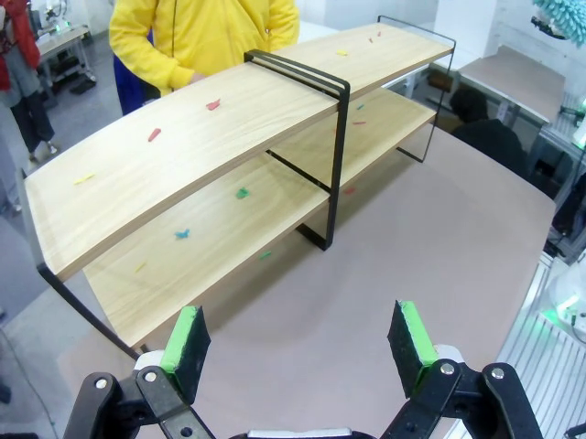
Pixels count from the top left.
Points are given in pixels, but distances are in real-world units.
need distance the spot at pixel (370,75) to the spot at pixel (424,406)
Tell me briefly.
Estimated: 583 mm.
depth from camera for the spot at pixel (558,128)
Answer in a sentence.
That's 1011 mm.
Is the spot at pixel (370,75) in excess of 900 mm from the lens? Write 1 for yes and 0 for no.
0
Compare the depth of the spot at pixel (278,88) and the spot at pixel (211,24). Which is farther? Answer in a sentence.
It's the spot at pixel (211,24).
